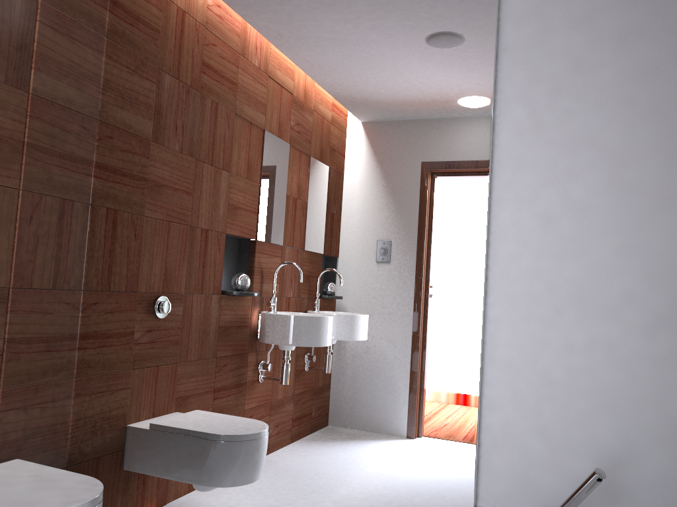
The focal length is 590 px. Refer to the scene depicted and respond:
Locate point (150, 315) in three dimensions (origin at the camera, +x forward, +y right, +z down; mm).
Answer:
(2021, -648, 215)

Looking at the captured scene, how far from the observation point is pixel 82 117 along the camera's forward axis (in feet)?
6.93

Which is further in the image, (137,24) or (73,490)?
(137,24)

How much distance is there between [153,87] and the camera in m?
2.10

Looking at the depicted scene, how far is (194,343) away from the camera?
6.38ft

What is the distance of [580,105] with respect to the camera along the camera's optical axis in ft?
5.19

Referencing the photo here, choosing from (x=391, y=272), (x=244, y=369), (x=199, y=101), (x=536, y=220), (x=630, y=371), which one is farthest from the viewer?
(x=199, y=101)

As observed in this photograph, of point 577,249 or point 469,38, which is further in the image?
point 469,38

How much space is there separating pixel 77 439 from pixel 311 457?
3.00 feet

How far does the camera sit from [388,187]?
1741 millimetres

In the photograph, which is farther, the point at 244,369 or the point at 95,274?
the point at 95,274

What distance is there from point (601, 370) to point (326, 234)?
853mm

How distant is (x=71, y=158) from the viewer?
2074mm

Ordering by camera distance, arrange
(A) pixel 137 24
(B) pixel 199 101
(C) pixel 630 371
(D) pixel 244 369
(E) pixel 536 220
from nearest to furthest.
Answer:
(C) pixel 630 371 < (E) pixel 536 220 < (D) pixel 244 369 < (B) pixel 199 101 < (A) pixel 137 24

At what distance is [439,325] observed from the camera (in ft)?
5.41

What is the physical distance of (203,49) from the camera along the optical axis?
6.67ft

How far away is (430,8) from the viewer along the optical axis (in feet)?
5.70

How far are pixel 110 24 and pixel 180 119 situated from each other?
523 millimetres

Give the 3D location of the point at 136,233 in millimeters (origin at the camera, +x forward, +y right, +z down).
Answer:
(2072, -714, -71)

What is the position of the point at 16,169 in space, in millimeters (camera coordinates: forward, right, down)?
(1878, -1032, -270)

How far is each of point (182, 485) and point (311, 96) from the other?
133 cm

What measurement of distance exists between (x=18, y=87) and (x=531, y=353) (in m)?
1.76

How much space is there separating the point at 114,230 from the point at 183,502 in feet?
3.17
